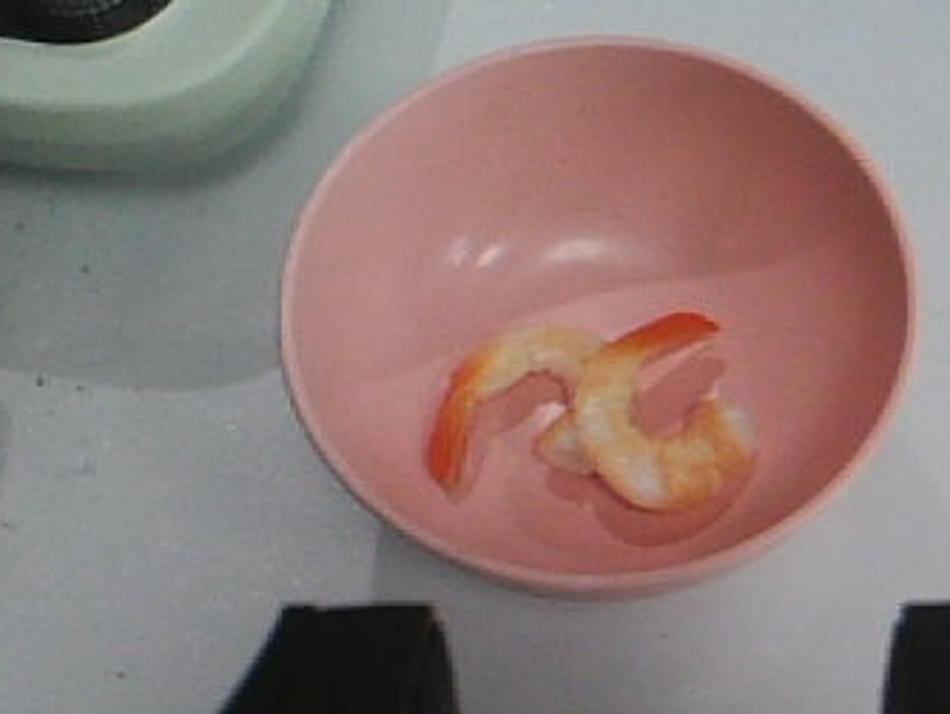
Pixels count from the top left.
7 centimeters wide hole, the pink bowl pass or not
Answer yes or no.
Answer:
no
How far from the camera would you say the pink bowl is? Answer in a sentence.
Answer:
Seen from the camera, the pink bowl lies at a depth of 34.1 centimeters.
